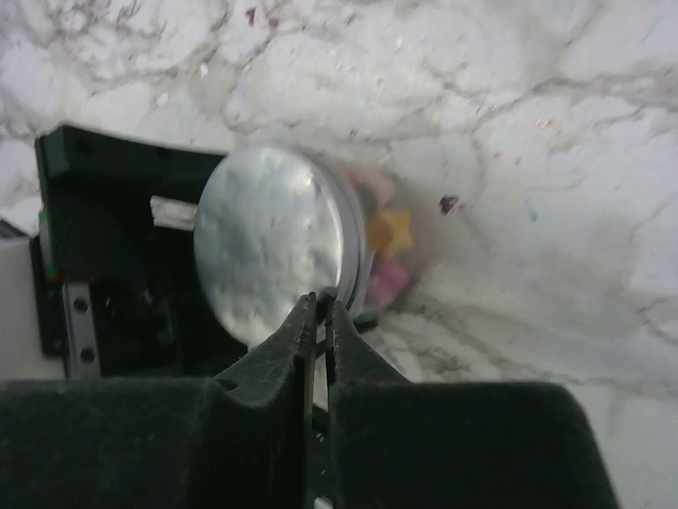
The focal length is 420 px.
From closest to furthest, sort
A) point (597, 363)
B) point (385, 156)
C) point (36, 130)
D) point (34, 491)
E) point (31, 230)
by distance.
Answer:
point (34, 491) → point (597, 363) → point (385, 156) → point (36, 130) → point (31, 230)

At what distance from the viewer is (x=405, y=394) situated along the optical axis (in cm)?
3.4

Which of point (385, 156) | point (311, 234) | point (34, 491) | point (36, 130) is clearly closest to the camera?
point (34, 491)

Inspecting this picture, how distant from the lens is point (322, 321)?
154 millimetres

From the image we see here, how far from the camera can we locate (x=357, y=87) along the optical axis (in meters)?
0.208

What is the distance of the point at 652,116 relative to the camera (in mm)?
152

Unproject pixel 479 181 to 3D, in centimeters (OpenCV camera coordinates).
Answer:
(6.3, -3.3, 18.7)

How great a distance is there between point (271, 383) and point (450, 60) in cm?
16.4

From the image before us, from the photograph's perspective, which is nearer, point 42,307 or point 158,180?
point 42,307

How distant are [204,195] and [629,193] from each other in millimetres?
172

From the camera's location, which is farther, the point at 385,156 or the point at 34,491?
the point at 385,156

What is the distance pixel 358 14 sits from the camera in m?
0.201

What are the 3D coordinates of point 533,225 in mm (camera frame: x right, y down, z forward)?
(84, -13, 179)

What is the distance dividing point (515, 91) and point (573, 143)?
0.032 meters

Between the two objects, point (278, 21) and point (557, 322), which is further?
point (278, 21)

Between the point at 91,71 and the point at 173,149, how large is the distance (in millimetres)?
185

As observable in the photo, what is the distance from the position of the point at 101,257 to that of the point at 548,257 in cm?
18.9

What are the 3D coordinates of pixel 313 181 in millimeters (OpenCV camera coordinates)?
(-9, -26, 150)

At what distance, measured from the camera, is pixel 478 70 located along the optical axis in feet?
0.587

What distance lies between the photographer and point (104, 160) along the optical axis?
17.1 centimetres

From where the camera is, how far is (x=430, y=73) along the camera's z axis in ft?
0.621

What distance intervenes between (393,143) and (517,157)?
0.189ft

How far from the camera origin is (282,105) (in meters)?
0.232
